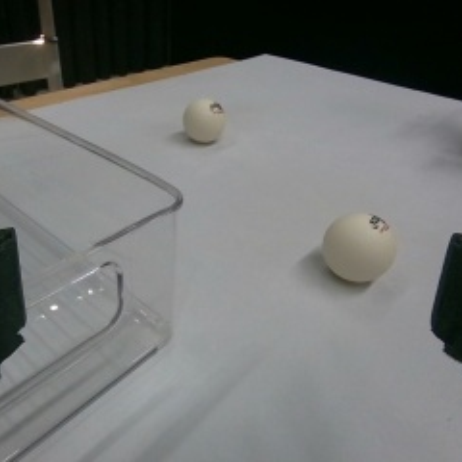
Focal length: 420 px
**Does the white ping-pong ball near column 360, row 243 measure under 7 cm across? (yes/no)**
Yes.

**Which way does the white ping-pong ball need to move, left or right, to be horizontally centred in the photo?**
Left.

